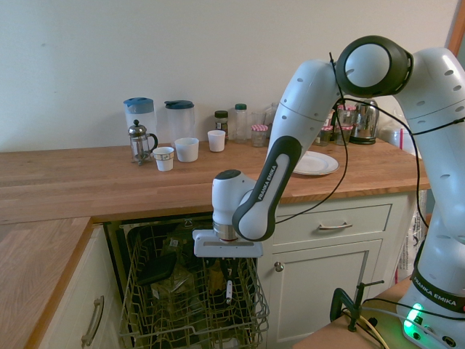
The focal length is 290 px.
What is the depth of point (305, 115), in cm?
60.8
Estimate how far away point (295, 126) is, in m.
0.619
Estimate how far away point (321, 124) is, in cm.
63.5
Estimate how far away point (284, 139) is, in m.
0.613
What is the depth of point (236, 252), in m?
0.826
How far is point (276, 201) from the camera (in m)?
0.638
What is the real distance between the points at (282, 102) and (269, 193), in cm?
20.0
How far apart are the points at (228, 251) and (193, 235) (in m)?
0.109
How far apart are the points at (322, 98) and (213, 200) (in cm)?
36.1
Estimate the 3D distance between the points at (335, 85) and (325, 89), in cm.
2.6
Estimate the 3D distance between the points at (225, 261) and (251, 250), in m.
0.087
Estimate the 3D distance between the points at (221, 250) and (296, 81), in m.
0.490
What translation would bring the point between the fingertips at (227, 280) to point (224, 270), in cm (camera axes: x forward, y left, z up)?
-2.5, 0.8, 3.7
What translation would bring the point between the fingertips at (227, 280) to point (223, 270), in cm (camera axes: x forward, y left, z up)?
-2.6, 1.2, 3.9
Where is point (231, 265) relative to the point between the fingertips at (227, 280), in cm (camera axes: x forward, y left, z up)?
-3.3, -1.1, 5.4
